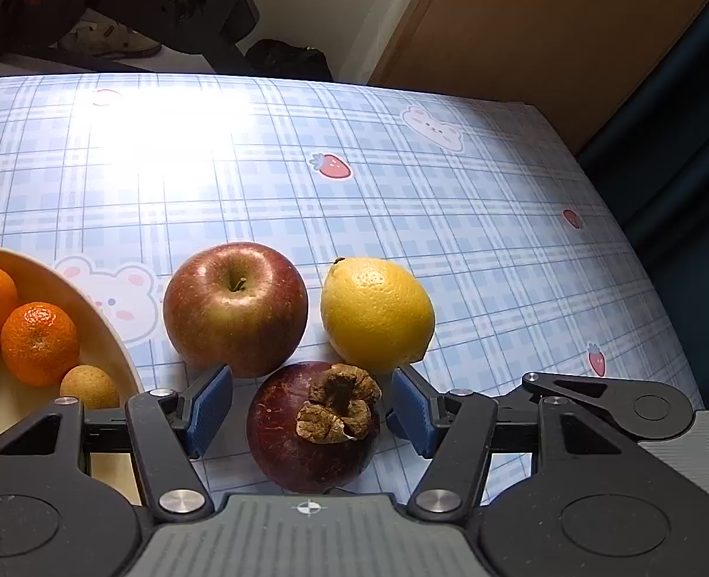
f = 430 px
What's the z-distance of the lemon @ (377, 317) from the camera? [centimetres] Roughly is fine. about 20 centimetres
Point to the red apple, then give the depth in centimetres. (235, 309), 16 centimetres
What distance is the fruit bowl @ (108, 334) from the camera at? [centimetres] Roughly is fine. about 16 centimetres
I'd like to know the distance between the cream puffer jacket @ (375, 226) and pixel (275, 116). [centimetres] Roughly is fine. I can't answer that: there isn't a cream puffer jacket in the photo.
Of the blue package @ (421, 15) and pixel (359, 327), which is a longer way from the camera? The camera can't see the blue package from here.
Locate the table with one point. (377, 189)
